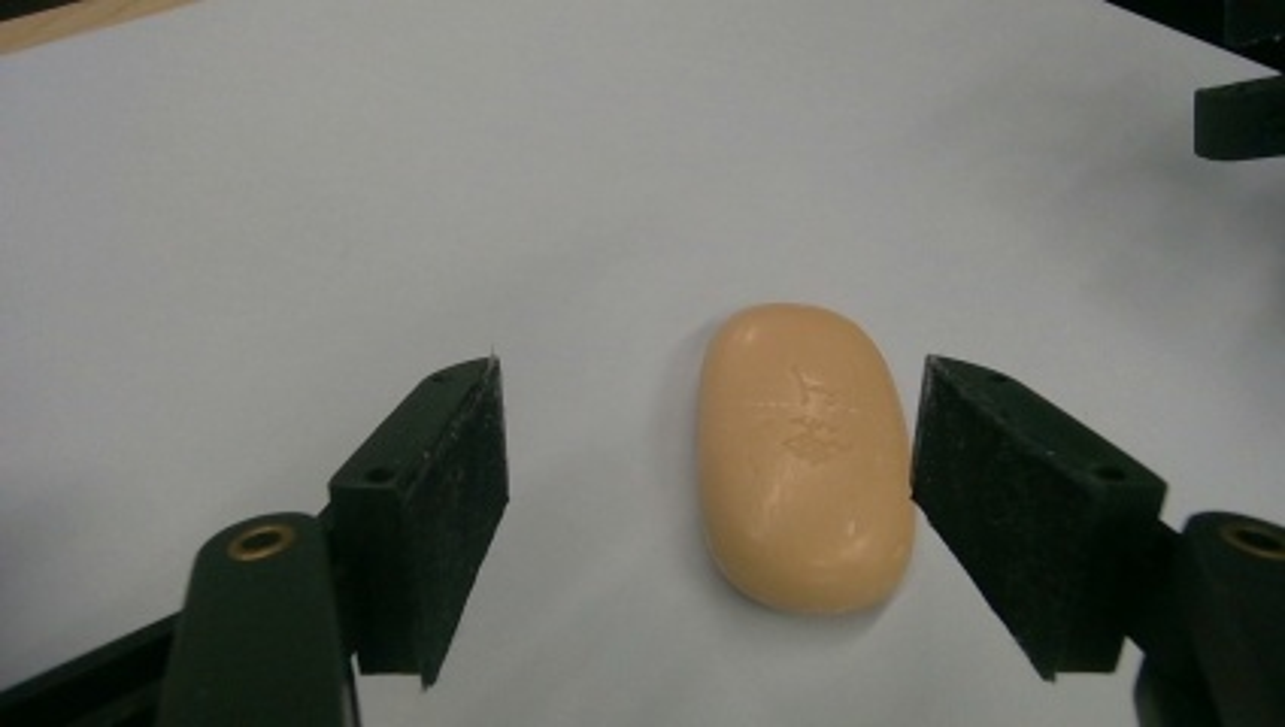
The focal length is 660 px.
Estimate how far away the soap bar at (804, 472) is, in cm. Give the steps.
Real size ≈ 8.6 cm
Opposite edges: (794, 305), (814, 614)
Size in the image = √((814 − 794)² + (614 − 305)²) = 310 px
Depth = focal length × real size ÷ size in the image = 660 × 8.6 ÷ 310 = 18.3 cm
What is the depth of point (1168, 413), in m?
0.207
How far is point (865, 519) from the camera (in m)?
0.159
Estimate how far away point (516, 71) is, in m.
0.295
